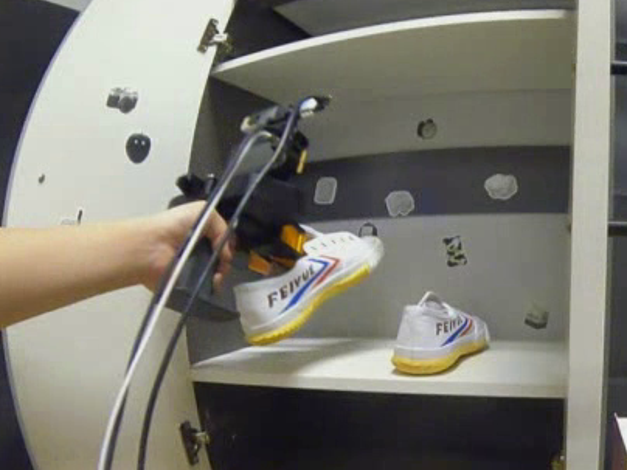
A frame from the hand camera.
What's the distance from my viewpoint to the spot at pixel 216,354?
69.3 cm

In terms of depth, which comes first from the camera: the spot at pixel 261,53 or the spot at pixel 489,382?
the spot at pixel 489,382

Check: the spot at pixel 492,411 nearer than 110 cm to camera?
yes

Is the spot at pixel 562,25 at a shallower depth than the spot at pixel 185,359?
yes

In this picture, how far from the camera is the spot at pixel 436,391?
45.3 cm

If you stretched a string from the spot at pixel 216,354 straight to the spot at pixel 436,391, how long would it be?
35.8 cm

